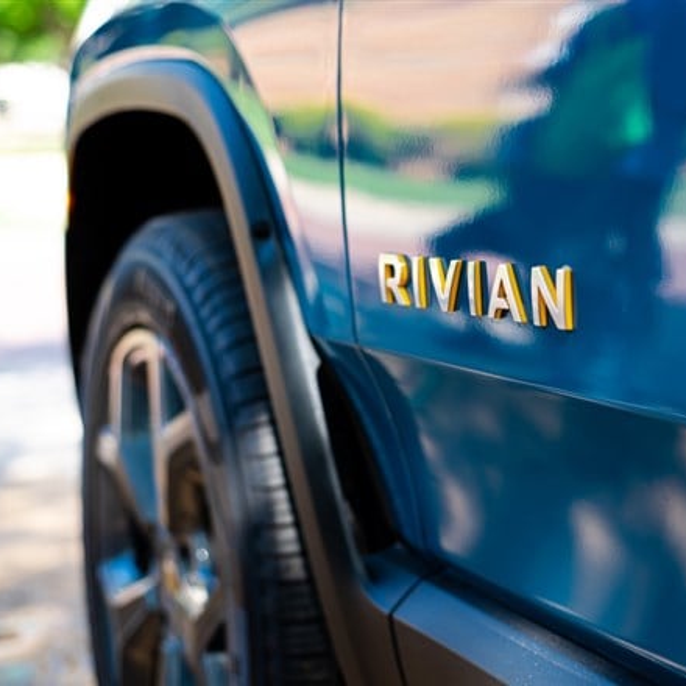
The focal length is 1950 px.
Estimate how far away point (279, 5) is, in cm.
170.0
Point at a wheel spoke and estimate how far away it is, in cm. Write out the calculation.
Position in the image: (133, 424)
Endpoints: (131, 334), (139, 519)
Span in the image = √((139 - 131)² + (519 - 334)²) = 185 px
Physical span ≈ 19.8 cm
Depth = focal length × physical span / span in the image = 1950 × 19.8 / 185 = 208.7 cm
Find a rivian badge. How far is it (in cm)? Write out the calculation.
Position in the image: (480, 295)
Endpoints: (379, 275), (574, 303)
Span in the image = √((574 - 379)² + (303 - 275)²) = 197 px
Physical span ≈ 14.8 cm
Depth = focal length × physical span / span in the image = 1950 × 14.8 / 197 = 146.5 cm
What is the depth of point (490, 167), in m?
1.434
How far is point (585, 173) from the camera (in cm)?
135.8
